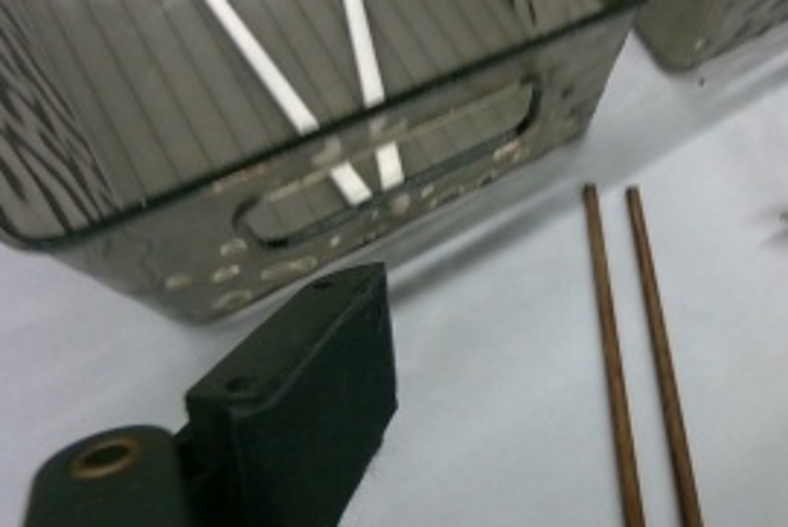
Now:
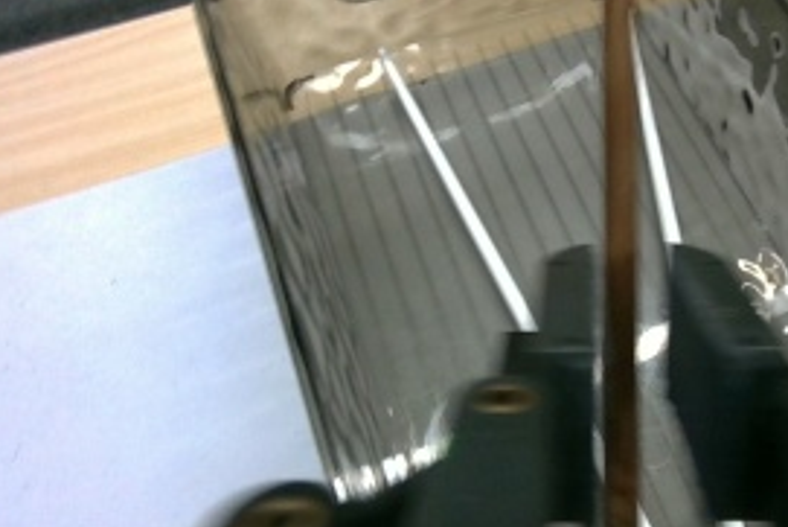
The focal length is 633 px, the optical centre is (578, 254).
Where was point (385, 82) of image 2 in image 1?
out of view
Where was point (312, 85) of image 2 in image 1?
out of view
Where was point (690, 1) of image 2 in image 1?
out of view
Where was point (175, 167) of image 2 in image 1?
out of view
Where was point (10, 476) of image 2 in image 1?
out of view
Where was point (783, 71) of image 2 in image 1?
out of view
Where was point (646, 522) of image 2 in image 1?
[304, 102]
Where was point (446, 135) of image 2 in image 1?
out of view
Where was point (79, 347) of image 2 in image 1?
out of view
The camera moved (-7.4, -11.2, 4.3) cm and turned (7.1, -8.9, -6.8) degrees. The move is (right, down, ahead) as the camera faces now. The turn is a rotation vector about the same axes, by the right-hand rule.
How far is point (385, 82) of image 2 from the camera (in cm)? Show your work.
In image 1: out of view, so can't triangulate
Depth by eye ≈ 24.9 cm
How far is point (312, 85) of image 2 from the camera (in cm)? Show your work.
In image 1: out of view, so can't triangulate
Depth by eye ≈ 24.7 cm
